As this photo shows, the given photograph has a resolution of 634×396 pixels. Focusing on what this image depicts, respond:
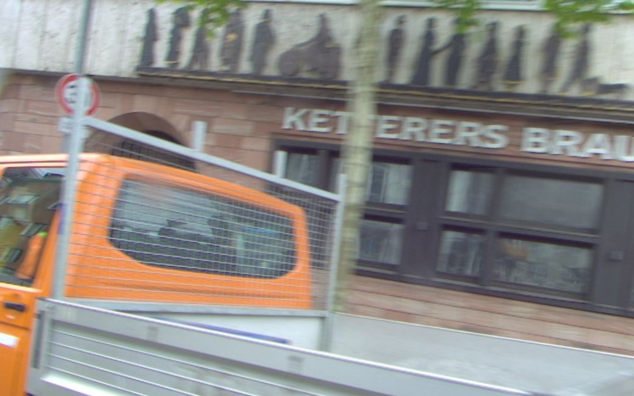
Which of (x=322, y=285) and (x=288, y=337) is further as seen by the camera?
(x=322, y=285)

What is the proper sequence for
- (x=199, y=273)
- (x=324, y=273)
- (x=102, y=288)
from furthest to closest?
(x=324, y=273)
(x=199, y=273)
(x=102, y=288)

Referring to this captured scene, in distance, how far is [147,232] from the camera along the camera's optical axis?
2.70 m

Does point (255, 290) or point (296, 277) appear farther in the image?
point (296, 277)

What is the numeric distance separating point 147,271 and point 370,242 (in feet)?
5.47

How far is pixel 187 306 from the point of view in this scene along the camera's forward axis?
284cm

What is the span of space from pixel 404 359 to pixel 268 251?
1181 mm

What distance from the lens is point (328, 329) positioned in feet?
12.0

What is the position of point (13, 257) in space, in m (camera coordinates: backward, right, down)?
(-3.17, -1.48, 0.30)

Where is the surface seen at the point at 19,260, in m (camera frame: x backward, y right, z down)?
(-3.23, -1.48, 0.32)

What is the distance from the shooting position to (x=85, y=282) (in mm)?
2662

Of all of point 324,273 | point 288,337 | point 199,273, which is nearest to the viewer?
point 199,273

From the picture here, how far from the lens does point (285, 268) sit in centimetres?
329

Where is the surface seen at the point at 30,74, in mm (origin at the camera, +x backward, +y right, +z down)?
(-13726, -5851, -2366)

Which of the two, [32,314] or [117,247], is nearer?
[117,247]

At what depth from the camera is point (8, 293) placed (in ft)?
9.86

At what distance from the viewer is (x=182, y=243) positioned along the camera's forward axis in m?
2.74

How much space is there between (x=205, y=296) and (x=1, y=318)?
0.92 meters

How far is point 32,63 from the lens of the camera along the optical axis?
13.5 m

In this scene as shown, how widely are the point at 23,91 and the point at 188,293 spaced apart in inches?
496

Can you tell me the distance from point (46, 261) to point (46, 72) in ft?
35.8

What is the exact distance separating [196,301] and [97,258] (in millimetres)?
467

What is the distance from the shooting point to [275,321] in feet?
10.7
